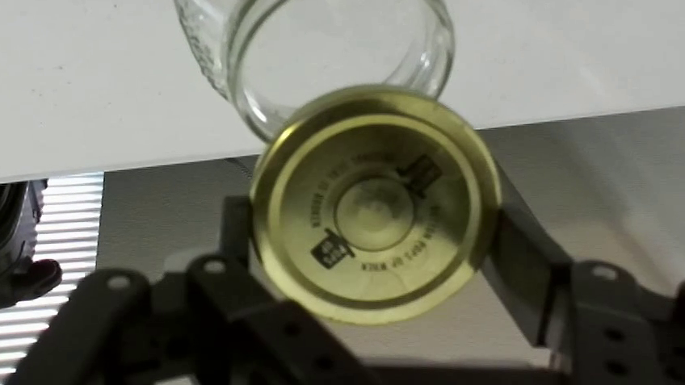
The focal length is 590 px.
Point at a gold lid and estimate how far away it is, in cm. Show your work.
Location: (375, 181)
Edge pixels: (254, 173), (491, 237)
Span in pixels = √((491 − 254)² + (237 − 173)²) = 245 px
Real span ≈ 6.4 cm
Depth = focal length × real span / span in pixels = 590 × 6.4 / 245 = 15.4 cm
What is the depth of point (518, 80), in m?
0.391
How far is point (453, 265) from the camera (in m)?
0.156
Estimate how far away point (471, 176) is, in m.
0.152
